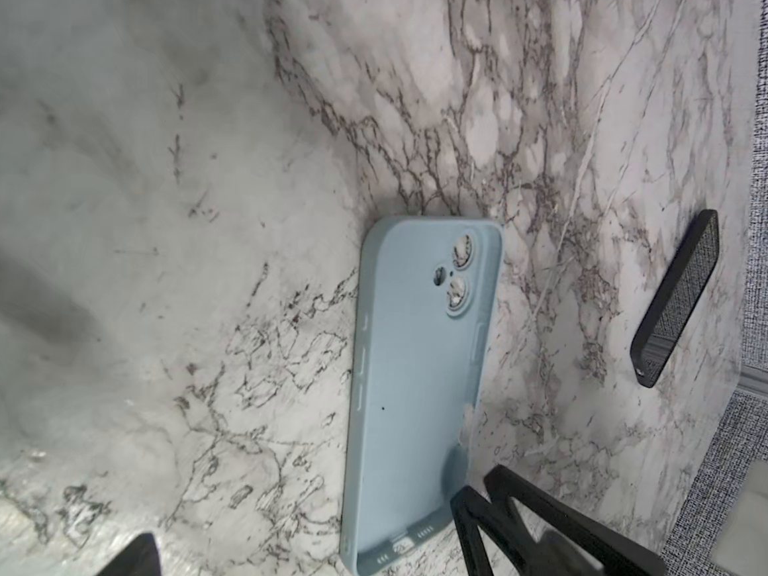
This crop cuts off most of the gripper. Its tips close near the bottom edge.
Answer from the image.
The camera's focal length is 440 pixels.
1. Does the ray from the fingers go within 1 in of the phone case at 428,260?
no
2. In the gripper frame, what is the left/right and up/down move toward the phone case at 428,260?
1.5 in right; 0.8 in up
